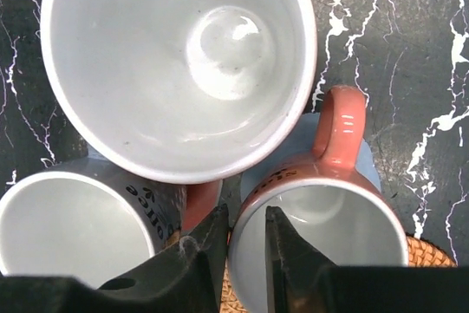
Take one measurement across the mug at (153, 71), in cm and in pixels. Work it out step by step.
True size ≈ 8.0 cm
Edge pixels: (47, 71), (314, 71)
Size in pixels = 314 - 47 = 267 px
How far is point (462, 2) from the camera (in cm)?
19.1
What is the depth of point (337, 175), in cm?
12.9
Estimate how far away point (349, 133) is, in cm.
13.2
